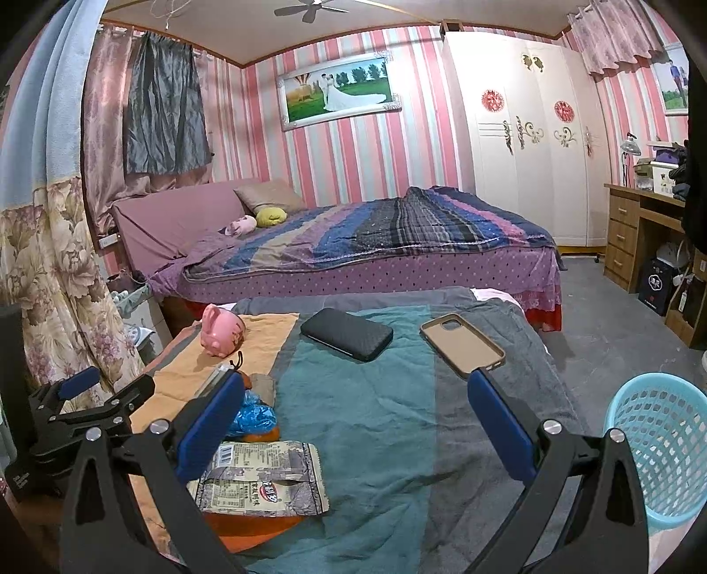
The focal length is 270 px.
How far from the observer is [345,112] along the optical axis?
245.6cm

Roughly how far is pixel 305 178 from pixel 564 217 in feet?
8.926

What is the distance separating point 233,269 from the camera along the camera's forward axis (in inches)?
45.65

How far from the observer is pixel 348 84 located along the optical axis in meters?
2.308

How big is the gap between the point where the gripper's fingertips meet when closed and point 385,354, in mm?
283

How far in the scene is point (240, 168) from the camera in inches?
103.16

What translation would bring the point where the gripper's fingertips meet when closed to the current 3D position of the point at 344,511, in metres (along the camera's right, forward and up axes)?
(-0.010, 0.051, -0.158)

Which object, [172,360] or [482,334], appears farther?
[172,360]

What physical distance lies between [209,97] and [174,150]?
97.5 cm

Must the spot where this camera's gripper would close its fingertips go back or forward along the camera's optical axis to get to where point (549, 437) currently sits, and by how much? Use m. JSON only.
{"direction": "back", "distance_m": 0.077}

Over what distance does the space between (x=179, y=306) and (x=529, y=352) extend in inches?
61.93

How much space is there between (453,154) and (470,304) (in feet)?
8.416

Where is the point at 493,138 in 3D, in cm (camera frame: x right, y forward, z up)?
(115.2, 179.1, 126.0)

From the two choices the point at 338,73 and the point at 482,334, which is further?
the point at 338,73

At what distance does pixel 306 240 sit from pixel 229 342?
82.0cm

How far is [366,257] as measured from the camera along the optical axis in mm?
994

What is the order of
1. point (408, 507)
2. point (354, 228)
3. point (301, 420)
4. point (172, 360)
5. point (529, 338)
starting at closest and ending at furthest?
point (408, 507)
point (301, 420)
point (529, 338)
point (172, 360)
point (354, 228)

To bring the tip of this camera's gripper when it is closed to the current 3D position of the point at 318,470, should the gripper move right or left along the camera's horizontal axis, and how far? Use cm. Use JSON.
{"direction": "left", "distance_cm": 3.5}

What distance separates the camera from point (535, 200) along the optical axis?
1895 mm

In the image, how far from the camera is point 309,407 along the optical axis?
0.321 metres

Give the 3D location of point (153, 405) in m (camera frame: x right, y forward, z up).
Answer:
(-0.325, 0.322, -0.186)

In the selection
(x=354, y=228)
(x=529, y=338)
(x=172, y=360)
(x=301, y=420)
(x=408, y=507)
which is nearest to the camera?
(x=408, y=507)

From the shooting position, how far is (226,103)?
2.200 meters

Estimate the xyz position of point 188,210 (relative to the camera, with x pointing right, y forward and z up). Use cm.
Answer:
(-129.2, 177.3, 62.2)

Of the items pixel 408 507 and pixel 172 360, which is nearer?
pixel 408 507

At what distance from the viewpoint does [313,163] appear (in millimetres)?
2759

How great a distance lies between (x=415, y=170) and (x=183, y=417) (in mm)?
2916
